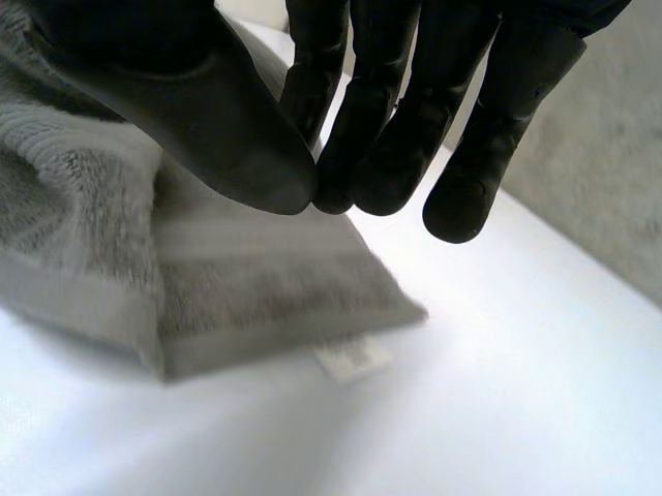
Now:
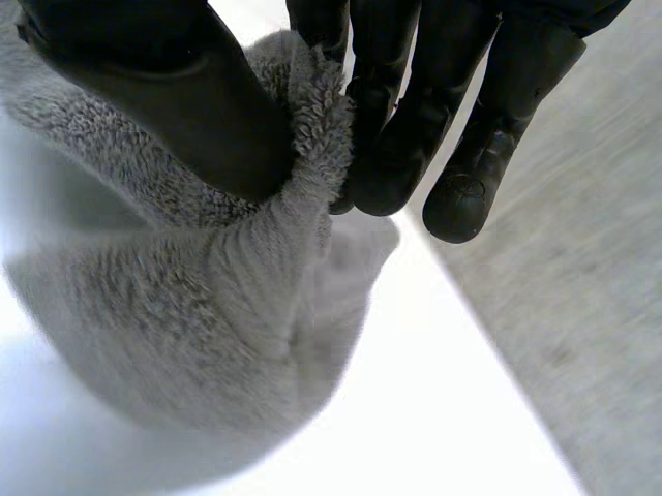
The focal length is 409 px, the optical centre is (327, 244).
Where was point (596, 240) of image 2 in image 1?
[655, 103]
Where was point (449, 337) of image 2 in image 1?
[534, 248]
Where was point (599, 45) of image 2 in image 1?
out of view
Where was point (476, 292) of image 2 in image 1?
[542, 201]
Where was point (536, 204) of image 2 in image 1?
[577, 92]
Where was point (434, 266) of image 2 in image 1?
hidden
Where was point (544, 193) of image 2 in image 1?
[582, 78]
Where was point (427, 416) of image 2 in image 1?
[547, 320]
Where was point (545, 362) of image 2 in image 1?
[638, 243]
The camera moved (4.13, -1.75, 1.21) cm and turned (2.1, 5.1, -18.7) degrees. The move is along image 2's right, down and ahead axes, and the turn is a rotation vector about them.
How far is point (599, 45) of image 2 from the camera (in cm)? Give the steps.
In image 1: out of view, so can't triangulate
Depth ≈ 54.1 cm
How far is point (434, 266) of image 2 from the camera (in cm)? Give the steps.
In image 1: hidden, so can't triangulate
Depth ≈ 62.2 cm
